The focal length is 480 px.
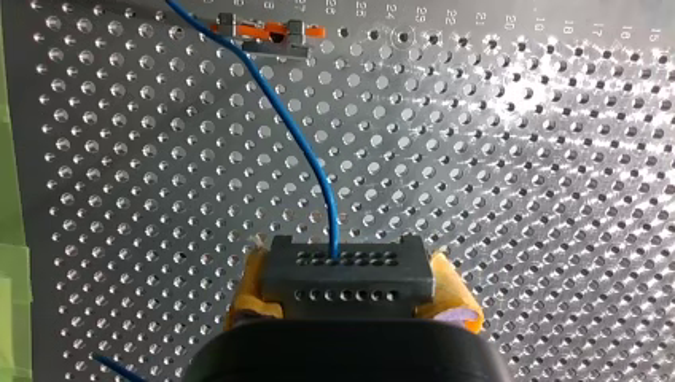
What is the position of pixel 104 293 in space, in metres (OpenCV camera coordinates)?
(-0.180, 0.068, 0.369)

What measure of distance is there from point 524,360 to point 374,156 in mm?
212

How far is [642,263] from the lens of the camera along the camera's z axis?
0.374 meters

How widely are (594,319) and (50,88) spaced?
1.451 feet

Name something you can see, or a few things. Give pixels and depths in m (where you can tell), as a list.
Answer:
- orange-and-grey fitting (266,32): 0.172 m
- connector (347,276)
- bench (518,159): 0.348 m

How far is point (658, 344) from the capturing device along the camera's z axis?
0.395 m

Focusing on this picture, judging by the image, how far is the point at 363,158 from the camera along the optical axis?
344 millimetres

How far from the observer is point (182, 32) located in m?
0.319

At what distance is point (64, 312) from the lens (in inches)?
14.71

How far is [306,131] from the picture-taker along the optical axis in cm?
33.8

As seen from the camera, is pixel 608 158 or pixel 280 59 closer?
pixel 280 59

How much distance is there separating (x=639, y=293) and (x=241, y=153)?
0.328m

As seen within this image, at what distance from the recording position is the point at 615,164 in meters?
0.351

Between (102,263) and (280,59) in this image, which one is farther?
(102,263)

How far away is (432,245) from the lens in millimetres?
365

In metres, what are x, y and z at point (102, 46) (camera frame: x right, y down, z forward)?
(-0.157, -0.105, 0.320)

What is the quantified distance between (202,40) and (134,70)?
51 millimetres
